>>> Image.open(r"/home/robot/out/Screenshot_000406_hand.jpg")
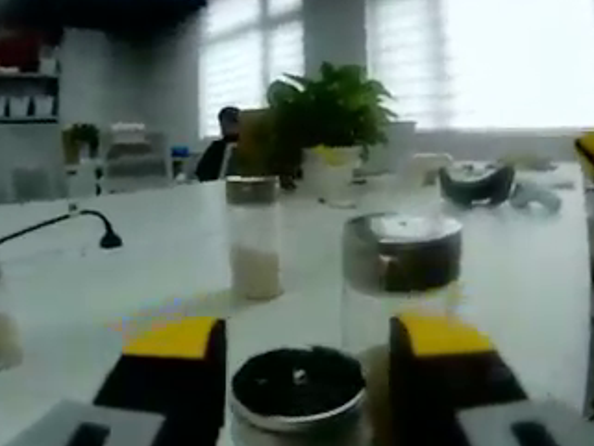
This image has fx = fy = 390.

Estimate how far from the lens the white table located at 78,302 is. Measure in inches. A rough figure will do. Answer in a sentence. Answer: The white table located at 78,302 sits about 14 in away.
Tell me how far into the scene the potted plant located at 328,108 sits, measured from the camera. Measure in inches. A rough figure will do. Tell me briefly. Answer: Close to 40 in.
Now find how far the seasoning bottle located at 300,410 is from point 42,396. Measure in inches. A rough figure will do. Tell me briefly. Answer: Straight line: 8 in.
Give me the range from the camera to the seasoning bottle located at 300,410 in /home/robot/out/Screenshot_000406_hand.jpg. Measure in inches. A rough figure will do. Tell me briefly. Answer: Close to 4 in.
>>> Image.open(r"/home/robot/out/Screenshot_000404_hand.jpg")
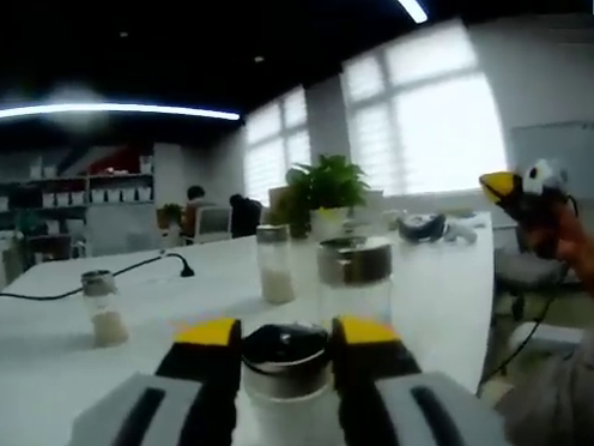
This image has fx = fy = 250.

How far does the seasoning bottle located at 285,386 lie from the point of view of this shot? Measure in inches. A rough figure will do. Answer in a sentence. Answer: I'd say 4 in.
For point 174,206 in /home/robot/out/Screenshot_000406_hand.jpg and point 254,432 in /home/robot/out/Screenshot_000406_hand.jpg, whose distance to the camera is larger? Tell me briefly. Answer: Point 174,206 in /home/robot/out/Screenshot_000406_hand.jpg, I'd say.
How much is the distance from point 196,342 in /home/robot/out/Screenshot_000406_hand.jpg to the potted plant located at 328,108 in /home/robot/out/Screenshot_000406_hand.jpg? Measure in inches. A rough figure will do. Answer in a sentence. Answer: I get 38 in.
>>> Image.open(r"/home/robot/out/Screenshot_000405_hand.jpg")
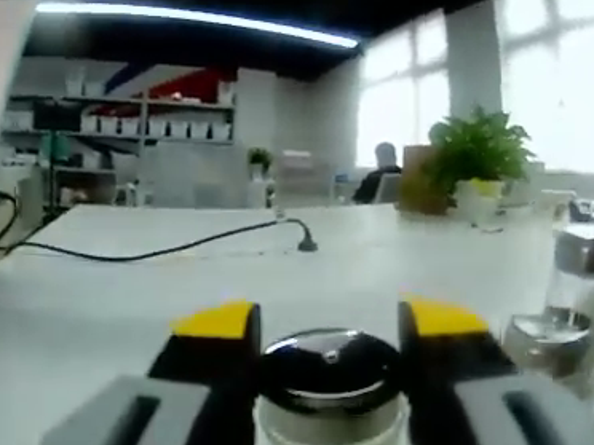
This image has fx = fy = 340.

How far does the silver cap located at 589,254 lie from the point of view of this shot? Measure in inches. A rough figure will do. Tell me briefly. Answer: Somewhere near 6 in.
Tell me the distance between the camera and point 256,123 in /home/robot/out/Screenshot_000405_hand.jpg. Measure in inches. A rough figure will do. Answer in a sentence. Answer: It's 207 in away.
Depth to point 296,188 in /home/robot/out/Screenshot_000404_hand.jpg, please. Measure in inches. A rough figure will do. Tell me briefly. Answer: Roughly 44 in.
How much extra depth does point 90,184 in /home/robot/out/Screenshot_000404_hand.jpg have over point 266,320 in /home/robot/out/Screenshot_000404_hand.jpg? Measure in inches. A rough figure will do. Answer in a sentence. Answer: Point 90,184 in /home/robot/out/Screenshot_000404_hand.jpg sits 128 in further back.
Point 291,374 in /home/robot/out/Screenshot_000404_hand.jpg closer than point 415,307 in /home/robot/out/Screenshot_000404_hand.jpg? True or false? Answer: true
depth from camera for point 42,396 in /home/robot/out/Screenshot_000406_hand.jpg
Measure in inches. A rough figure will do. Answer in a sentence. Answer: It's about 8 in away.
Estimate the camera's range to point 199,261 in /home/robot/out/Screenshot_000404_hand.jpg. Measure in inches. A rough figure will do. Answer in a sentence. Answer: That's 30 in.
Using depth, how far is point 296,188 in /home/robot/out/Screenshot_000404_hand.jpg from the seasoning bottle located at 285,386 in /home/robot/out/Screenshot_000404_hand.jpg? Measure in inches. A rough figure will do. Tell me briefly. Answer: About 41 in, straight-line.
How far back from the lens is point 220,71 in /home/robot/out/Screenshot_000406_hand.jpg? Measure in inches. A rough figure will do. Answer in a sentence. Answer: It's roughly 155 in from the lens.
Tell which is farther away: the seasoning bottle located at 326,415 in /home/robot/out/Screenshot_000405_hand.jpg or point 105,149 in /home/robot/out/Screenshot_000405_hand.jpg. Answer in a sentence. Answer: I think point 105,149 in /home/robot/out/Screenshot_000405_hand.jpg.
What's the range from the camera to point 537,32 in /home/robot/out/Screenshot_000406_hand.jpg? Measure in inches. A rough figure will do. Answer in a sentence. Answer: Its depth is about 71 in.
